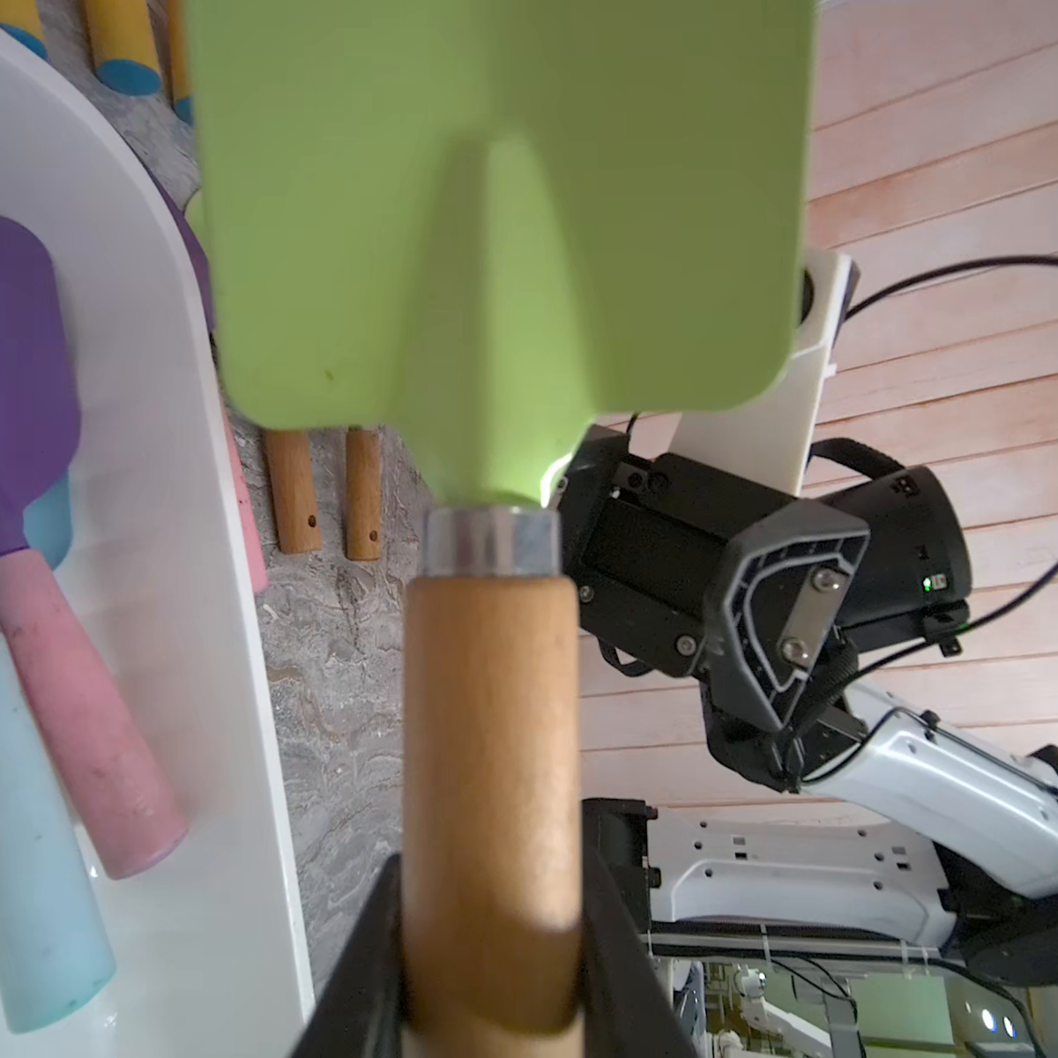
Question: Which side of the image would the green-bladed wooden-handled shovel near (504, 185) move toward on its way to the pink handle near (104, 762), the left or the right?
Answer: left

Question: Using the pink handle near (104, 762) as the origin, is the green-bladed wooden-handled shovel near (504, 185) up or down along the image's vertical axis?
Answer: up

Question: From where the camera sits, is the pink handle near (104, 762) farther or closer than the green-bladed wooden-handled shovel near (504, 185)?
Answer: farther

